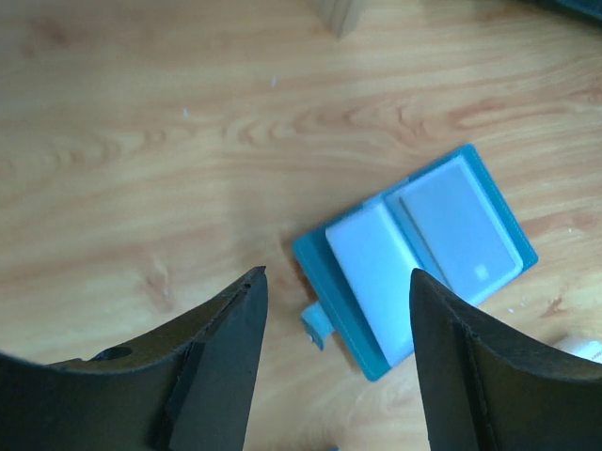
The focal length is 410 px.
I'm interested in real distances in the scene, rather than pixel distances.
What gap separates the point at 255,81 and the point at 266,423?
230 millimetres

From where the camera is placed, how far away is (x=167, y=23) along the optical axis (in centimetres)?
28.9

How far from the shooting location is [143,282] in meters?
0.266

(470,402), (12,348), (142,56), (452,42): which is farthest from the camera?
(452,42)

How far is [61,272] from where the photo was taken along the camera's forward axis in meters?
0.262

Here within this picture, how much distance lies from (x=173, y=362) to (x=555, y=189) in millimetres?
325

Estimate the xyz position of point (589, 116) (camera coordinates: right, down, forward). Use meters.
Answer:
(0.239, -0.090, 0.313)

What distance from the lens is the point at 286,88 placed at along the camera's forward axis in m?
0.291

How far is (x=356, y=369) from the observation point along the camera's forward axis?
0.887 feet

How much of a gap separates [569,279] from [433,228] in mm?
124

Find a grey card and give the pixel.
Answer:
[456,230]

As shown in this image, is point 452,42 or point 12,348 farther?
point 452,42

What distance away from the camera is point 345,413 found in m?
0.266

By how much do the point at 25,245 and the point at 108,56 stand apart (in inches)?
5.20

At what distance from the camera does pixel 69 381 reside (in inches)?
1.77

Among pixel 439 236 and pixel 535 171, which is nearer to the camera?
pixel 439 236

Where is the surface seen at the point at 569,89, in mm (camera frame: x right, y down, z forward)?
(222, -113, 314)

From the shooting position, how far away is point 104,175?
0.272 metres
